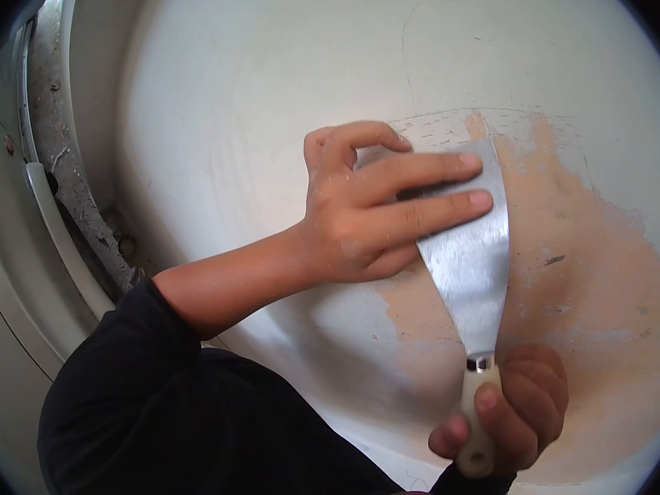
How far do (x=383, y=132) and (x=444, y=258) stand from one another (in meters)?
0.082

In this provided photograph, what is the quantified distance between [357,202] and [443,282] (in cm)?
6.8

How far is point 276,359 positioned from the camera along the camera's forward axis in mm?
710

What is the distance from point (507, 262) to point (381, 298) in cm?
17.0

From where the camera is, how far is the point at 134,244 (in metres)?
1.091

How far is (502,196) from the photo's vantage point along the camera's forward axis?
115mm

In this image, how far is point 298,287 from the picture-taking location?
21.7cm

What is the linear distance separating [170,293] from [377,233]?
0.214m

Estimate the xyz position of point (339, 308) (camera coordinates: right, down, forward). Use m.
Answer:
(0.013, 0.081, 0.333)

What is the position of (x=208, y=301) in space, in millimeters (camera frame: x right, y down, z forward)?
(-119, 52, 224)

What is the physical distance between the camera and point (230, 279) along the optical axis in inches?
8.83

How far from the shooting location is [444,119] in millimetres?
130

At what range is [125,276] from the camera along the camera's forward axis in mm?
1066

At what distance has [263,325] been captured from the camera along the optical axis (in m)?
0.599

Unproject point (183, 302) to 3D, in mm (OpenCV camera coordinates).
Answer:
(-147, 55, 222)

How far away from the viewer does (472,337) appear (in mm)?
119

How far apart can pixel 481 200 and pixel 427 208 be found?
0.031 meters
